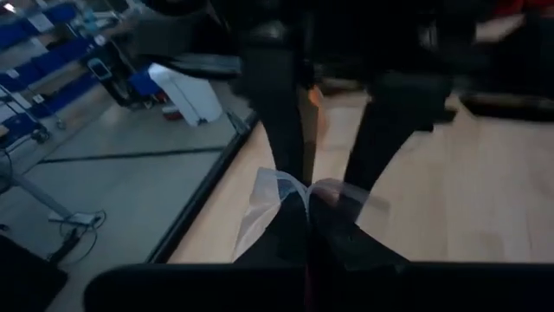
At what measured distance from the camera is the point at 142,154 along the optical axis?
8.688 ft

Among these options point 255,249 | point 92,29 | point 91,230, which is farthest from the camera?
point 92,29

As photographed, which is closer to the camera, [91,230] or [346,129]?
[346,129]

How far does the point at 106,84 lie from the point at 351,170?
418.8cm

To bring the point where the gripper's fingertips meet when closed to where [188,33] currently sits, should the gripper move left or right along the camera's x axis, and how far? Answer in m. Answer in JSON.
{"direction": "left", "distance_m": 0.046}

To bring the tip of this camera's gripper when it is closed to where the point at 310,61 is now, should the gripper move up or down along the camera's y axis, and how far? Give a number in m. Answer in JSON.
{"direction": "up", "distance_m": 0.056}

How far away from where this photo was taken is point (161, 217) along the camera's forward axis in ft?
5.895

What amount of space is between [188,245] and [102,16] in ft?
12.208

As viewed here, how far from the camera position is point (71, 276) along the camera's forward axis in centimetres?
169.3

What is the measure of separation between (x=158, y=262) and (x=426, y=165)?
37.8 centimetres

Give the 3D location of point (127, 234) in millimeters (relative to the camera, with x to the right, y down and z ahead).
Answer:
(-981, 492, 1805)

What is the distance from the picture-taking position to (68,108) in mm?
4267

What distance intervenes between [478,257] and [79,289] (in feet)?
6.509

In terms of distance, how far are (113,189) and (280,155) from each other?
8.667 ft

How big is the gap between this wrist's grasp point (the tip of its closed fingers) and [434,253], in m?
0.220

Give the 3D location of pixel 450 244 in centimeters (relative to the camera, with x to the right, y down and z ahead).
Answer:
(16.4, 8.2, 26.5)

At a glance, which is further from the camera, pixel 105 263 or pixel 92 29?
pixel 92 29

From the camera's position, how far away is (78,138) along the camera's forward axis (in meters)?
3.862

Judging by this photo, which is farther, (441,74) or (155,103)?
(155,103)

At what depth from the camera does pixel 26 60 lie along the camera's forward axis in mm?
3959

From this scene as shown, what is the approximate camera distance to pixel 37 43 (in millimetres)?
3992

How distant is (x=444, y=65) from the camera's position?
9.9 centimetres

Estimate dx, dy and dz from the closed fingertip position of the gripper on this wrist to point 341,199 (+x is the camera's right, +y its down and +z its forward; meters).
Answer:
(0.015, -0.002, 0.004)

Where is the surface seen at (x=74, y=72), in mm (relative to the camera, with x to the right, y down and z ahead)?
(-3146, -1322, 4254)

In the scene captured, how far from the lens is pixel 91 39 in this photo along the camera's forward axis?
10.392 ft

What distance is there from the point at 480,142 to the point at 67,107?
5.310 meters

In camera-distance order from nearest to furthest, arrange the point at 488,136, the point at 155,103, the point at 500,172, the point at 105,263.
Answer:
1. the point at 500,172
2. the point at 488,136
3. the point at 105,263
4. the point at 155,103
